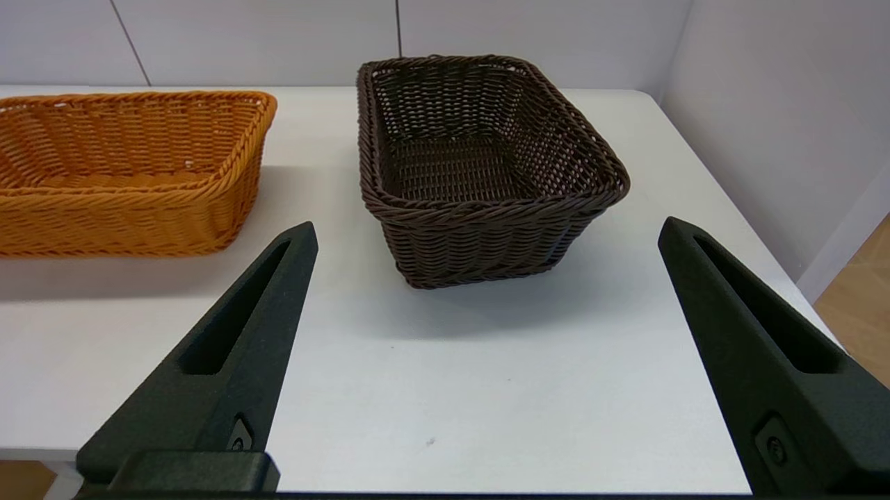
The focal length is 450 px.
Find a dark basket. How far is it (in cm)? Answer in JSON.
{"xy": [492, 171], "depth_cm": 48.7}
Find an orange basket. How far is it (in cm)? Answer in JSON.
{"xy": [131, 165], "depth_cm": 48.4}
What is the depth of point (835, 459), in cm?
6.5
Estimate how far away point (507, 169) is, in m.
0.49
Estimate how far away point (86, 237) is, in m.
0.37
